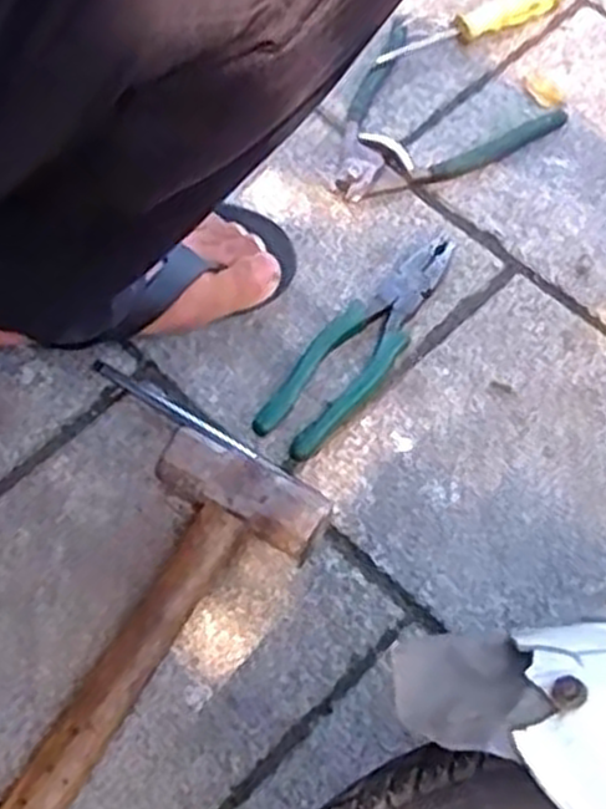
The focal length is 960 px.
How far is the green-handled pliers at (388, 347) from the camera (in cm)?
66.9
